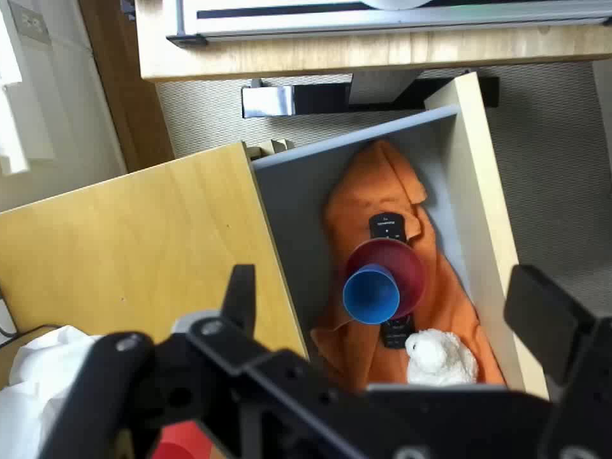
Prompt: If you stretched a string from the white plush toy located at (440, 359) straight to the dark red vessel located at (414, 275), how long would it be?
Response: 124 millimetres

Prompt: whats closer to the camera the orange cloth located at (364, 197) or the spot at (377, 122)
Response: The orange cloth located at (364, 197)

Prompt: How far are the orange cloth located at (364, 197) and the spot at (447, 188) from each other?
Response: 130 millimetres

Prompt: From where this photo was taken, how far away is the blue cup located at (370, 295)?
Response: 683 millimetres

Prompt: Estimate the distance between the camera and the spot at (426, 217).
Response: 731 millimetres

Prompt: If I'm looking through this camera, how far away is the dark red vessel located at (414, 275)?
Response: 693 millimetres

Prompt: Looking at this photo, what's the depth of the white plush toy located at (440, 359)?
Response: 674 millimetres

